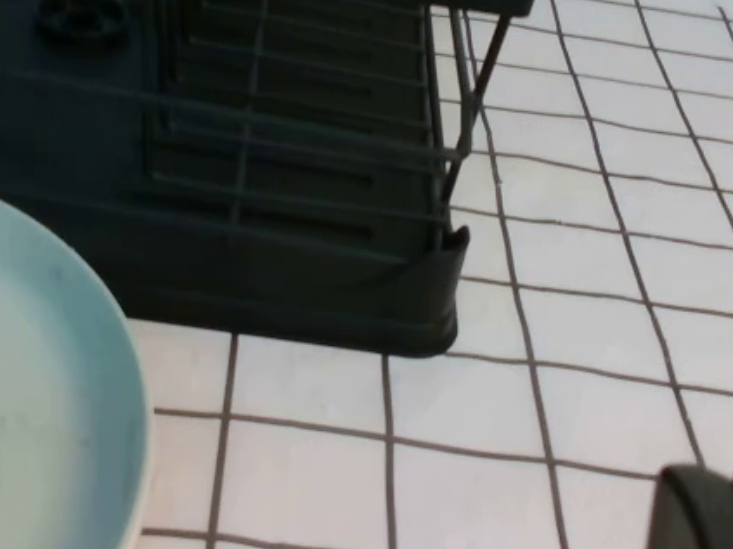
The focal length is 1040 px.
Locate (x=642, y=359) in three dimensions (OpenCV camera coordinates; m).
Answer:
(0.096, 0.030, 0.376)

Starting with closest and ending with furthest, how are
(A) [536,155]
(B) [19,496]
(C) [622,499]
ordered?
(B) [19,496] → (C) [622,499] → (A) [536,155]

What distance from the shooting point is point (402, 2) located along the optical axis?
26.5 cm

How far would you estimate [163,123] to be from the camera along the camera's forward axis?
0.387m

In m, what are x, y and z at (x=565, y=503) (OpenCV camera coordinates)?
(0.058, 0.067, 0.317)

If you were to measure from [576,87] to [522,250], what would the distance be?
13.8 centimetres

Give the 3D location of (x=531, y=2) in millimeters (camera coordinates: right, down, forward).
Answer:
(41, -69, 266)

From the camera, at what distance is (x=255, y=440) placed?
1.001 ft

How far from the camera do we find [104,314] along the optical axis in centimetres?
28.0

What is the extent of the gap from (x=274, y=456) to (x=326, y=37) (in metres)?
0.230

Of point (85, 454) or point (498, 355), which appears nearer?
point (85, 454)

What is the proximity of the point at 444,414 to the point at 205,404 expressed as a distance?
0.246 ft

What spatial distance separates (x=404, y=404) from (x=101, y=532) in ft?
0.371

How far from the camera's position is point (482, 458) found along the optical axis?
1.055 feet

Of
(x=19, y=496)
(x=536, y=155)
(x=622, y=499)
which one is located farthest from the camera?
(x=536, y=155)

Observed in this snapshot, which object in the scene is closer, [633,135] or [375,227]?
[375,227]

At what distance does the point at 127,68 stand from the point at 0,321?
167 millimetres

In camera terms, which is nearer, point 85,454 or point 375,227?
point 85,454

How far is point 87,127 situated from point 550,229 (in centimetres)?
18.4

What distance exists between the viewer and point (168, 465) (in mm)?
292

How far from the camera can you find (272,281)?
0.328m

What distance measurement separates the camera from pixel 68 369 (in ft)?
0.899

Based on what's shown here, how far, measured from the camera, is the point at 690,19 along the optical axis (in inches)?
23.28
